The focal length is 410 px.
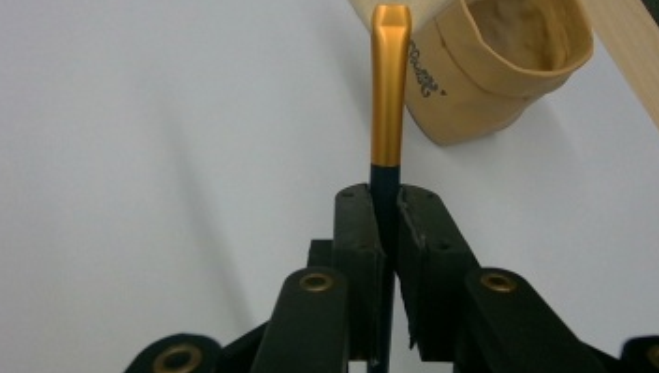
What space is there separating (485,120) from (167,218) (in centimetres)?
16.5

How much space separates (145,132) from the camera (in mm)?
211

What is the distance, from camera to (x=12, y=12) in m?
0.221

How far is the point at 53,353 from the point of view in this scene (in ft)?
0.565

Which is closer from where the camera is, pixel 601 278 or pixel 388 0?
pixel 388 0

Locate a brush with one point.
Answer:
(390, 90)

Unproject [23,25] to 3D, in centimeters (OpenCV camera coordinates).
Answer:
(-15.9, -8.4, 22.0)

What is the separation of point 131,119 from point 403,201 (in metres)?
0.175

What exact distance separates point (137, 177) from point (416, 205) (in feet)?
0.533

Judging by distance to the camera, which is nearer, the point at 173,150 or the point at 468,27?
the point at 468,27

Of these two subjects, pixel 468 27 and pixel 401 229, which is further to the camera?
pixel 468 27

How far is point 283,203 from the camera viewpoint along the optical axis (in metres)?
0.210

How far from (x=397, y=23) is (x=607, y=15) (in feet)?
1.159

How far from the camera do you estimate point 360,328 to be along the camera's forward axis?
0.071 meters

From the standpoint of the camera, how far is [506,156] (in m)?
0.241

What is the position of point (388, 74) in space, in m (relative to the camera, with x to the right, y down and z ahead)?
(0.011, -0.021, 0.076)

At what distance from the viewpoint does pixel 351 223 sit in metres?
0.078

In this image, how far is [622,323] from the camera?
0.217m
